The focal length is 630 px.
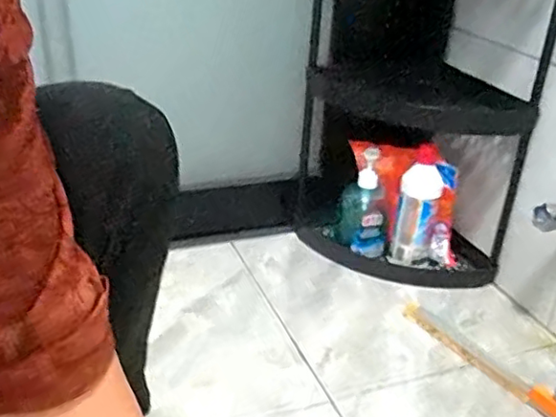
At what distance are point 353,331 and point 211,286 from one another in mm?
226

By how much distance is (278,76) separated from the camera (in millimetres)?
1035

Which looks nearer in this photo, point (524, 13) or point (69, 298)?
point (69, 298)

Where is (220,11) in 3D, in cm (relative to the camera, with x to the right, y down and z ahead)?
(-9.1, -31.4, 103.5)

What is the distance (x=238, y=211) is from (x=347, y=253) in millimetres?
207

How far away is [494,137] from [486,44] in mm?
142

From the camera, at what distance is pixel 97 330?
1.097ft

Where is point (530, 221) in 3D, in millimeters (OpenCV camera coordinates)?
(372, 20, 919)

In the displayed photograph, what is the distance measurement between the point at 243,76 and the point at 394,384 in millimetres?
554

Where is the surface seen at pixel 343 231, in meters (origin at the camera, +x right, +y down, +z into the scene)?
(0.109, 0.040, 1.043)

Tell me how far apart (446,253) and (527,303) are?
0.517 ft

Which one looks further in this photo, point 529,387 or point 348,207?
point 348,207

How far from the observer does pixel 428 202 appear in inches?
37.56

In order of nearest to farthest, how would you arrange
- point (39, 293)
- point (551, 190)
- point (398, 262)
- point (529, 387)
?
point (39, 293), point (529, 387), point (551, 190), point (398, 262)

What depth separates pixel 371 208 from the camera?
1061 mm

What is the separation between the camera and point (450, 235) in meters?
1.048

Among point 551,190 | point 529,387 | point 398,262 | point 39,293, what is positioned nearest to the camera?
point 39,293

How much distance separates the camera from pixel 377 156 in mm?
1015

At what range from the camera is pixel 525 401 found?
30.05 inches

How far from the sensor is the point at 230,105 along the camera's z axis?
42.31 inches

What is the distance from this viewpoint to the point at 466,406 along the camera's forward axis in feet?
2.496

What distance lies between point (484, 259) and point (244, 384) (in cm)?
46.5

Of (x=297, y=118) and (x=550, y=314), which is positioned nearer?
(x=550, y=314)
